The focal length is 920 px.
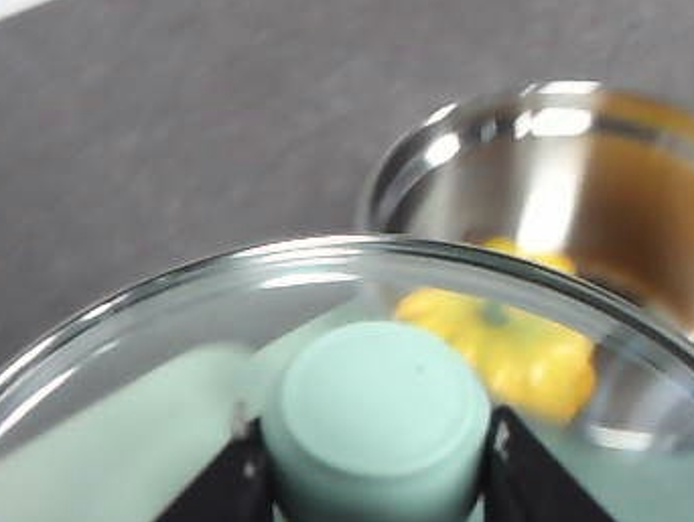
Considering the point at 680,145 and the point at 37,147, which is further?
the point at 37,147

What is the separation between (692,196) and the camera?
350mm

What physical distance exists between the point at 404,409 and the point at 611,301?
0.253 feet

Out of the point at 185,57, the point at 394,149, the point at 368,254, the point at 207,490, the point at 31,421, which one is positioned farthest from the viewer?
the point at 185,57

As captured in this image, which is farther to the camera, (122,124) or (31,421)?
(122,124)

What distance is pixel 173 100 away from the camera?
0.573 meters

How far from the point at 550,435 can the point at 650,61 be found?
0.469m

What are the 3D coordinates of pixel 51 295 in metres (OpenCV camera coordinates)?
(-0.148, 0.017, 0.470)

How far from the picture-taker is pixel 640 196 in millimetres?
363

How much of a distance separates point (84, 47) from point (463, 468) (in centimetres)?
56.1

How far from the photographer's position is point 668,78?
1.906ft

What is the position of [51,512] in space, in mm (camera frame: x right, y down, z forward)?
(-51, 43, 164)

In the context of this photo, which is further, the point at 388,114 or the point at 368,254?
the point at 388,114

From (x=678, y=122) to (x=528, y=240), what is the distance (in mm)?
73

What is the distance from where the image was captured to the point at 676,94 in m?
0.570

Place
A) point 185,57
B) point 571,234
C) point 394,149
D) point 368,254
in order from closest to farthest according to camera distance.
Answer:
point 368,254 → point 394,149 → point 571,234 → point 185,57

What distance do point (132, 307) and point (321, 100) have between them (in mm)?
407

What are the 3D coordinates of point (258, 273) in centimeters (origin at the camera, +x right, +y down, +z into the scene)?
(-1.8, 0.2, 18.7)

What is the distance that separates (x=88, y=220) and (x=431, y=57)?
0.244m

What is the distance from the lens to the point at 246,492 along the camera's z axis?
10.0 cm

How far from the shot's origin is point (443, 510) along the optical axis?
4.37 inches

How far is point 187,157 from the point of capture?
0.537 m

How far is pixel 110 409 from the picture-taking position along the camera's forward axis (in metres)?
0.175
